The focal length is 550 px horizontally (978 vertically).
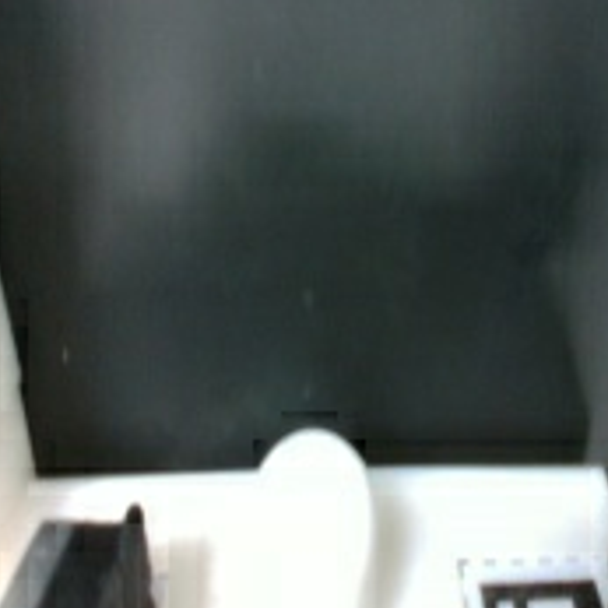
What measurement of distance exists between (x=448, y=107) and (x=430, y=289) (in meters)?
0.020

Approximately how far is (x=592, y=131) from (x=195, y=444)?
3.12 inches

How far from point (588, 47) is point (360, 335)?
0.155 feet

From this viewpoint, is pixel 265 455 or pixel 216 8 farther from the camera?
pixel 265 455

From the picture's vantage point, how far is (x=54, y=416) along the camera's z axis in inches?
4.38

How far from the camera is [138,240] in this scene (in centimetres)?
9.9

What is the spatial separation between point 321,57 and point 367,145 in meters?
0.011

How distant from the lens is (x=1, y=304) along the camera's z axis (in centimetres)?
10.3

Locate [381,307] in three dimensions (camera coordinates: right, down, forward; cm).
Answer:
(1.4, 0.0, 10.1)

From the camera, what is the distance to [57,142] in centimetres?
9.3

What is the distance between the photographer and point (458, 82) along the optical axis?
0.286ft

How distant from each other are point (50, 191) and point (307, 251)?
4.3 cm

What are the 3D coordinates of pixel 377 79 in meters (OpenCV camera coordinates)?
(0.012, -0.020, 0.088)

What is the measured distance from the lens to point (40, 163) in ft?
0.311

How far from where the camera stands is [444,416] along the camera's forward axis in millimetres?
108

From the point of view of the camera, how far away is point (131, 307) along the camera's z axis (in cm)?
10.3

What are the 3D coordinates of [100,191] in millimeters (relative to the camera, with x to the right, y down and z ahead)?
(-34, -11, 96)

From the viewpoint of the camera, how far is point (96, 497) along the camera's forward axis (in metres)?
0.111
